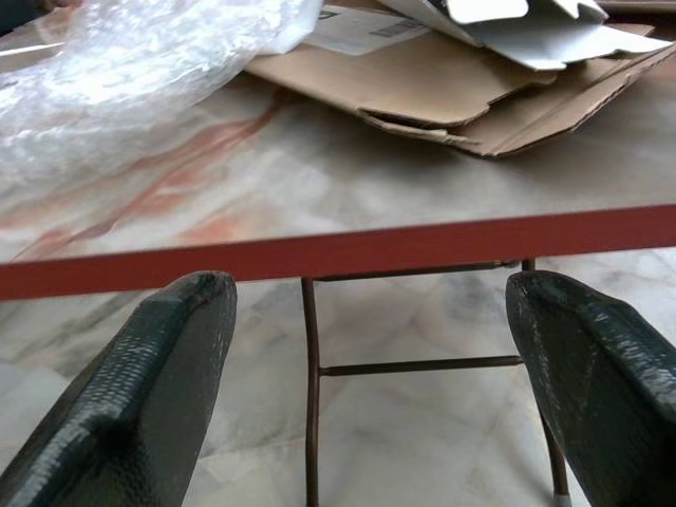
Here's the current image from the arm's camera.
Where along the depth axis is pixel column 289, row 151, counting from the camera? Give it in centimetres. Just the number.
17.6
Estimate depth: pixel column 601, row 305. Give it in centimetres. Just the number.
7.1
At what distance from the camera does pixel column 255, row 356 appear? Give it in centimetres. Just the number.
99.0
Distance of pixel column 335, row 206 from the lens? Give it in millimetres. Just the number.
146
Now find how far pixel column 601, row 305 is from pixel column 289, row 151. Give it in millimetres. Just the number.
133
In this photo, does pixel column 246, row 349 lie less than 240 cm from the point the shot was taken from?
Yes.
